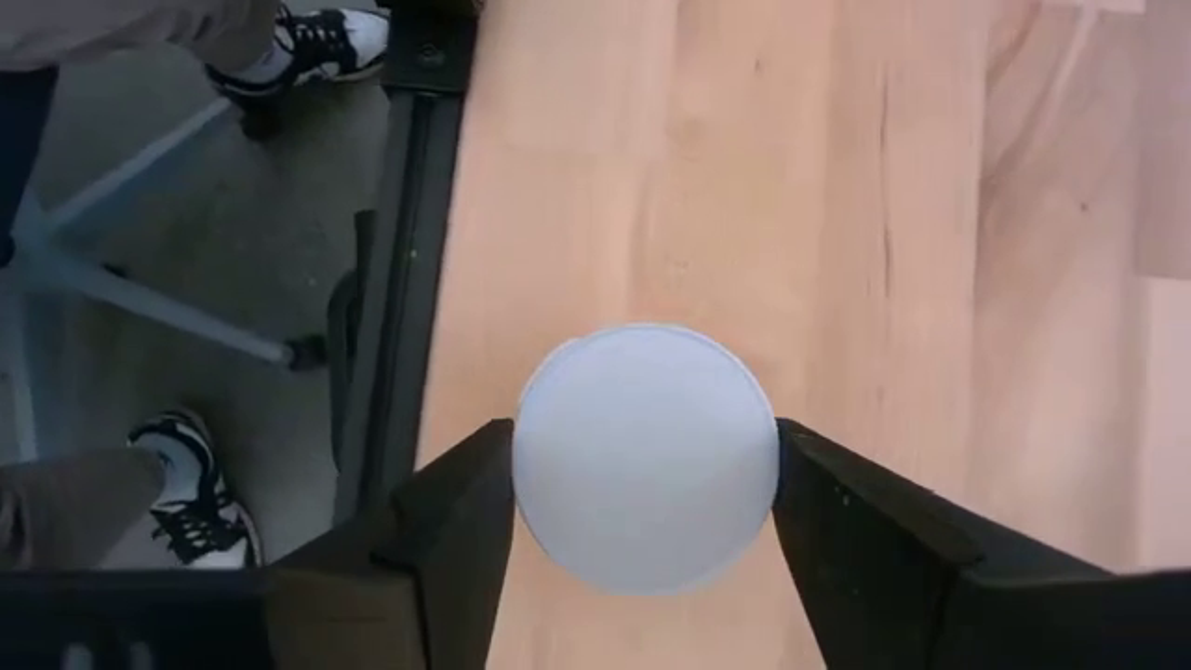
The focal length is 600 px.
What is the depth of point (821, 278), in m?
0.17
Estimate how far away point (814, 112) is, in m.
0.17
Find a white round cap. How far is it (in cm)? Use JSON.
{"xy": [646, 427], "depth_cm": 9.5}
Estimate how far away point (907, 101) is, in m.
0.17
